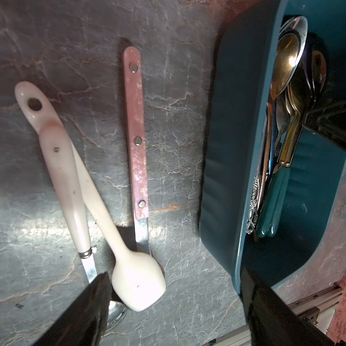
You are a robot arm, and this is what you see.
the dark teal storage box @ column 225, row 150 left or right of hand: right
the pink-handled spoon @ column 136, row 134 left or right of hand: left
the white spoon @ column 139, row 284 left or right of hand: left
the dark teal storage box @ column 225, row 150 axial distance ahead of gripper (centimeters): 8.2
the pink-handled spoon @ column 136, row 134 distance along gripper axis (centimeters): 7.3
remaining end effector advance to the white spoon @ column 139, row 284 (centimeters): 3.6
